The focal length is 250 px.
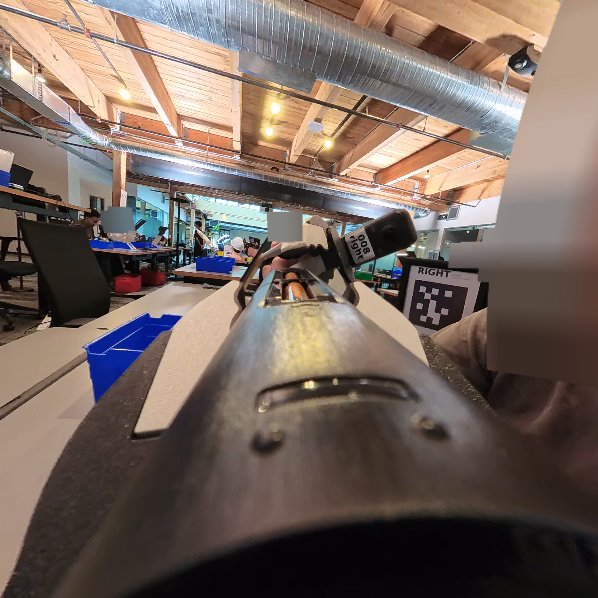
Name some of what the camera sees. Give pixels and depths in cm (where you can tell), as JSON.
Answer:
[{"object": "marker sign", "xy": [440, 301], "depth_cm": 78.8}, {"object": "blue bin", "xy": [129, 343]}, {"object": "copper-coloured battery", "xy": [293, 289], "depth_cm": 10.6}]

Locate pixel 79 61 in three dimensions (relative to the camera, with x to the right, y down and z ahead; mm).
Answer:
(-3327, -3591, 3799)

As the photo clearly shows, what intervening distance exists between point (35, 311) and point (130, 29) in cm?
333.0

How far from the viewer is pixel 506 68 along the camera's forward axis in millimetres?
2302

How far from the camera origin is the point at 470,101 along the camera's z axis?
2394 mm

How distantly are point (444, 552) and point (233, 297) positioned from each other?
100 mm

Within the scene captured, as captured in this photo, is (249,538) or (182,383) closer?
(249,538)

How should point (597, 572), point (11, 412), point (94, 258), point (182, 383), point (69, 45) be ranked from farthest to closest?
point (69, 45), point (94, 258), point (11, 412), point (182, 383), point (597, 572)

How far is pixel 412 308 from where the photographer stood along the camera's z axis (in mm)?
850

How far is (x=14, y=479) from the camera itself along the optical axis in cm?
25.8

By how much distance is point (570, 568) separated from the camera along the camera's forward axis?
2.2cm

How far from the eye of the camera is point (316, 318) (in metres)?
0.075

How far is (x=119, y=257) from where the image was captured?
4063 mm

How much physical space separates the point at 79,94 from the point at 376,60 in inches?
187.22

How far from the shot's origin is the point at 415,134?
4248 mm

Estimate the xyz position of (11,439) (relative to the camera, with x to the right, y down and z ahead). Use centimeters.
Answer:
(-35.0, 17.0, 30.5)

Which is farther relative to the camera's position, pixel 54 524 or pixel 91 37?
pixel 91 37

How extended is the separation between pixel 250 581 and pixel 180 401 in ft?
0.143
